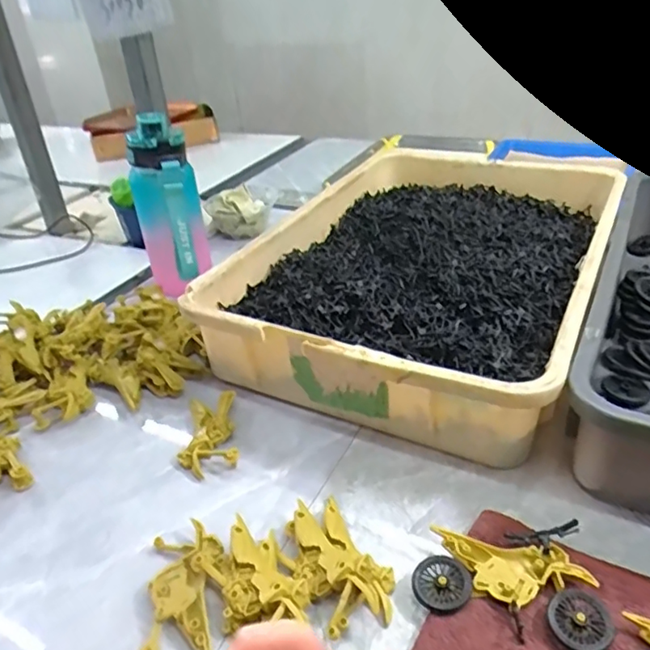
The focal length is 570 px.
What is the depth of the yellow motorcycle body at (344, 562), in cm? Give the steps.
Opposite edges: (298, 500), (387, 626)
Physical size ≈ 10.7 cm
Size in the image = √((387 − 298)² + (626 − 500)²) = 154 px
Distance = focal length × physical size ÷ size in the image = 570 × 10.7 ÷ 154 = 39.6 cm
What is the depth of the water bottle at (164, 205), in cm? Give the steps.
Opposite edges: (141, 112), (181, 295)
Physical size ≈ 23.8 cm
Size in the image = √((181 − 141)² + (295 − 112)²) = 187 px
Distance = focal length × physical size ÷ size in the image = 570 × 23.8 ÷ 187 = 72.5 cm
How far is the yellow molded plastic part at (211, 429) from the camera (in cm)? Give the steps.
Opposite edges: (198, 401), (199, 479)
Physical size ≈ 7.2 cm
Size in the image = √((199 − 198)² + (479 − 401)²) = 78 px
Distance = focal length × physical size ÷ size in the image = 570 × 7.2 ÷ 78 = 52.6 cm
